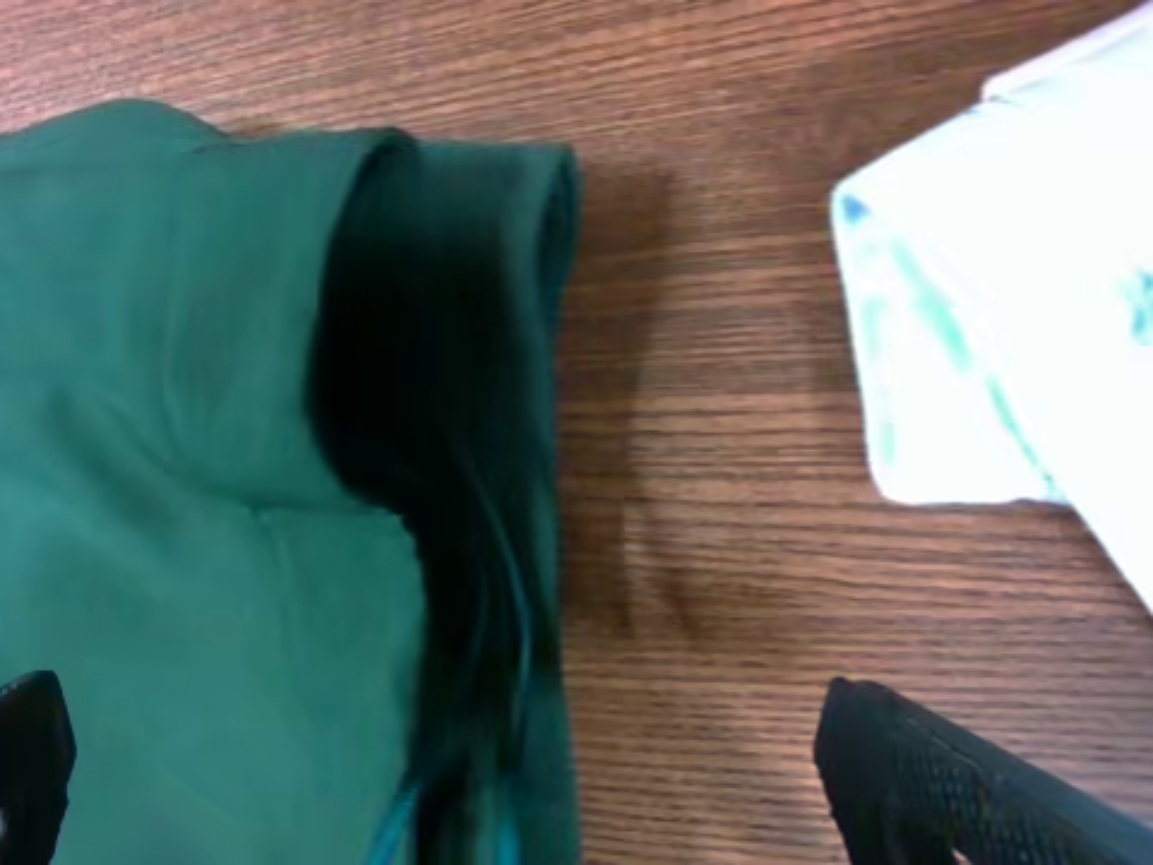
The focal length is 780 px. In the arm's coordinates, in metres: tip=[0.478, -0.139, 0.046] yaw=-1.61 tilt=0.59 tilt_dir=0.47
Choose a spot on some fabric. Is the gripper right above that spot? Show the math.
Fabric: pixel (1038, 227)
Going straight down, the gripper lands at: (550, 641)
Gap right in the image ≈ 0.071 m
Gap up in the image ≈ 0.062 m
Image right, in the arm's axes = (cos(yaw), sin(yaw)) = (cos(-1.61), sin(-1.61)) = (-0.039, -0.999)
Image up, in the arm's axes = (-sin(yaw), cos(yaw)) = (0.999, -0.039)
Move = gap right × image right + gap up × image up = 0.071 × (-0.039, -0.999) + 0.062 × (0.999, -0.039) = (0.059, -0.073) m
Goal = tip + move = (0.478, -0.139) + (0.059, -0.073) = (0.537, -0.212) m
Length of the move = √(0.059² + (-0.073)²) = 0.094 m
Lined up (within 0.02 m)? 0.094 ≥ 0.02, so no
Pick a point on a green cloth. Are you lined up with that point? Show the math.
Green cloth: pixel (25, 491)
Going straight down, the gripper lands at: (550, 641)
Gap right in the image ≈ -0.130 m
Gap up in the image ≈ 0.027 m
Image right, in the arm's axes = (cos(yaw), sin(yaw)) = (cos(-1.61), sin(-1.61)) = (-0.039, -0.999)
Image up, in the arm's axes = (-sin(yaw), cos(yaw)) = (0.999, -0.039)
Move = gap right × image right + gap up × image up = -0.130 × (-0.039, -0.999) + 0.027 × (0.999, -0.039) = (0.032, 0.129) m
Goal = tip + move = (0.478, -0.139) + (0.032, 0.129) = (0.510, -0.010) m
Length of the move = √(0.032² + 0.129²) = 0.133 m
Lined up (within 0.02 m)? 0.133 ≥ 0.02, so no
